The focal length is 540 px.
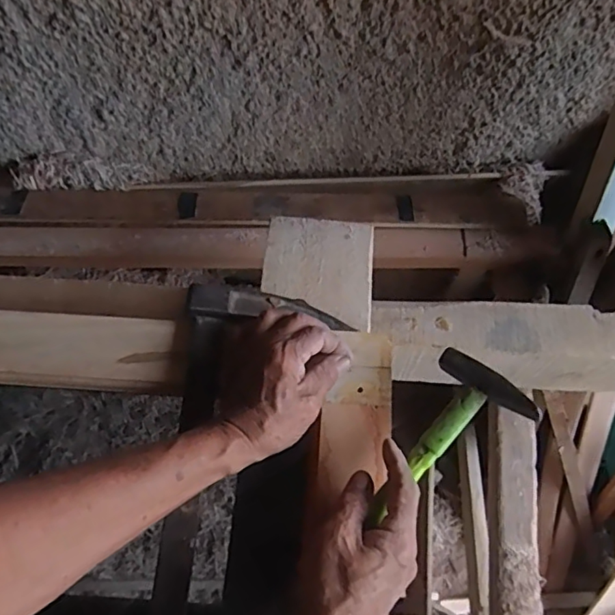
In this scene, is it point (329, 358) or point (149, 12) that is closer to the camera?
point (329, 358)

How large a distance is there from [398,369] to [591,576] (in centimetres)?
75.7

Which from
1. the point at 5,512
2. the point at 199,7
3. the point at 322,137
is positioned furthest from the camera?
the point at 322,137

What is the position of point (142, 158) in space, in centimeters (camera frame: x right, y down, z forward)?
(-25.0, -22.5, 82.0)

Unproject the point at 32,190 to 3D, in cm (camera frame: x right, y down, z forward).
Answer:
(-39.5, -16.7, 77.9)

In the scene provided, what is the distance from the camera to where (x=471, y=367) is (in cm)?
46.2

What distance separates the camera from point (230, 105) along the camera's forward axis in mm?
723

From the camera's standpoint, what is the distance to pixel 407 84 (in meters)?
0.690

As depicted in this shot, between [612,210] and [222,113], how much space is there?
521 mm

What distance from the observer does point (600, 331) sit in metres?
0.598

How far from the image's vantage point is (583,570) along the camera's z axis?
107.8cm

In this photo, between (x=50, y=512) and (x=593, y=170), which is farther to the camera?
(x=593, y=170)

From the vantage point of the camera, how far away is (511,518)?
63.6 cm

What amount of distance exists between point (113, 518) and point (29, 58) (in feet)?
1.873

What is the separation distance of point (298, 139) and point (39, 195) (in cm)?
37.8

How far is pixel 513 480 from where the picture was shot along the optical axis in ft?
2.144

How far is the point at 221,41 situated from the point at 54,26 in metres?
0.189

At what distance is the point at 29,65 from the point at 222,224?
302 millimetres

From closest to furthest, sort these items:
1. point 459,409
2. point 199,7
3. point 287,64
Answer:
point 459,409
point 199,7
point 287,64

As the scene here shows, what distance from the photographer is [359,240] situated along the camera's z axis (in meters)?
0.589

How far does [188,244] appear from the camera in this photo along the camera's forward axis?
0.754 metres

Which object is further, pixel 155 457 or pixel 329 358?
pixel 329 358

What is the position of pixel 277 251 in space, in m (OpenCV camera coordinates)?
(-0.033, -0.061, 0.589)
